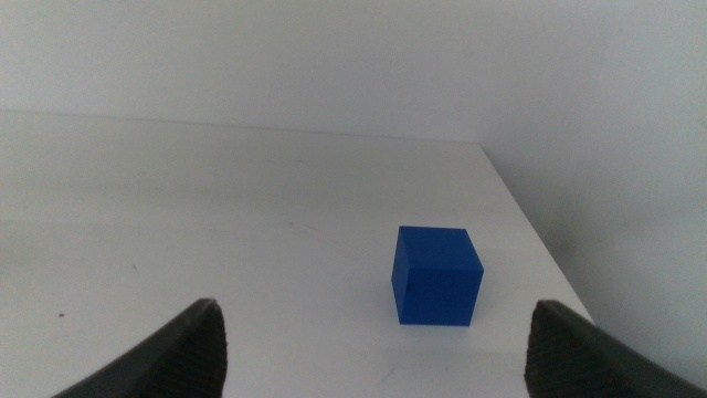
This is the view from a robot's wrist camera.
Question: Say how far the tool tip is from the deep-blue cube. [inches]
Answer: ~8.2 inches

